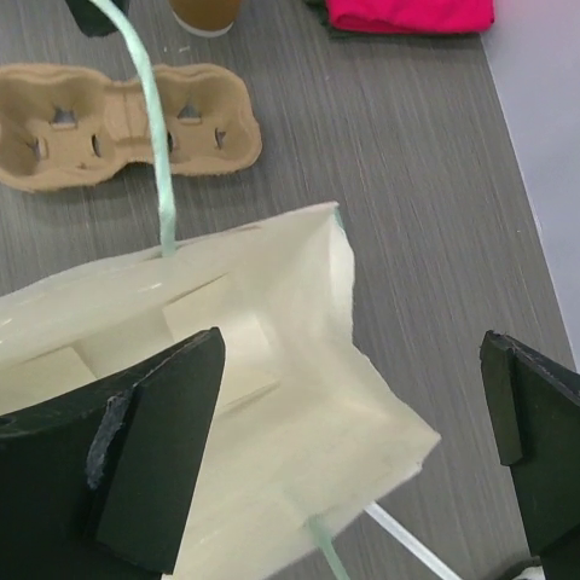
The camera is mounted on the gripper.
The coffee lies ahead of the gripper tips, along the gripper axis, by 16 inches.
Horizontally, the coffee is offset from the gripper to the left.
